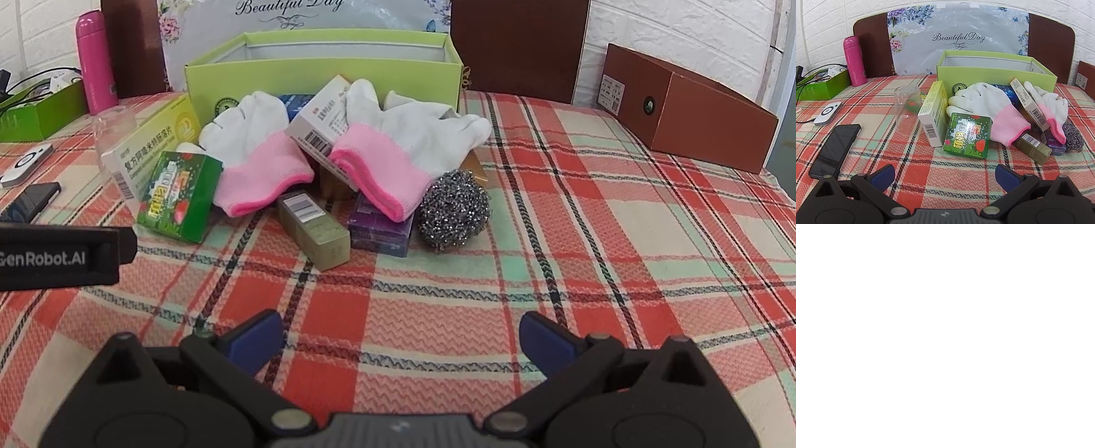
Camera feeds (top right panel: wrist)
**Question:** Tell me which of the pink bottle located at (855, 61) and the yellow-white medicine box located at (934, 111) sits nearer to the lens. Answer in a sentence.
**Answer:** Of the pink bottle located at (855, 61) and the yellow-white medicine box located at (934, 111), nearest the camera position is the yellow-white medicine box.

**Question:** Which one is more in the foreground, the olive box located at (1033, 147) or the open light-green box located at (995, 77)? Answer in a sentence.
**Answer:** The nearer to the camera, of the olive box located at (1033, 147) and the open light-green box located at (995, 77), is the olive box.

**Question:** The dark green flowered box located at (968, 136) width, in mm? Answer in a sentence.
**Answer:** Measured across, the dark green flowered box located at (968, 136) comes to 65 mm.

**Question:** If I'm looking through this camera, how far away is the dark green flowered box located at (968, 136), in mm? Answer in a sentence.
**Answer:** The distance between the lens and the dark green flowered box located at (968, 136) is 226 mm.

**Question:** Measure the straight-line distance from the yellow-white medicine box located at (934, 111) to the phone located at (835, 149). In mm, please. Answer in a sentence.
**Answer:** The vector from the yellow-white medicine box located at (934, 111) to the phone located at (835, 149) has a length of 200 mm.

